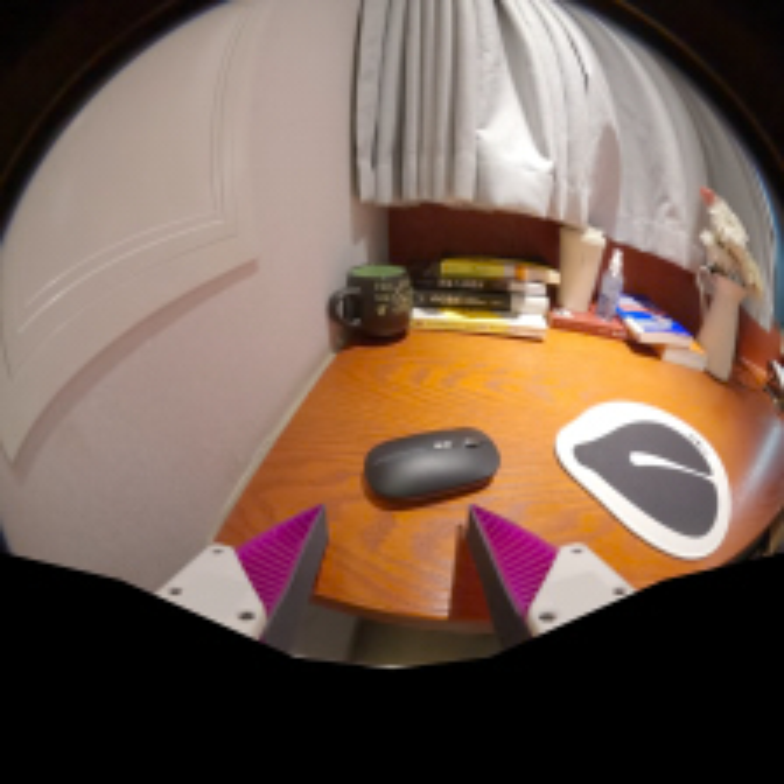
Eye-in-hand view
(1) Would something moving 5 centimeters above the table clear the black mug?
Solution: No
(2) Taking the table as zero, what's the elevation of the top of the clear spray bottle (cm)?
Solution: 14.8
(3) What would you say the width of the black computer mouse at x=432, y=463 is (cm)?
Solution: 5.1
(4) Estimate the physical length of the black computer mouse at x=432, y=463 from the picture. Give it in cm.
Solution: 10.4
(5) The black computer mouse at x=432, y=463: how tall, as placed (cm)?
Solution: 3.1
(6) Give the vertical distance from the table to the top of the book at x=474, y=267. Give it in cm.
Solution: 9.8
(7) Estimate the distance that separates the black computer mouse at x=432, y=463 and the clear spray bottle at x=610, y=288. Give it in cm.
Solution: 47.2
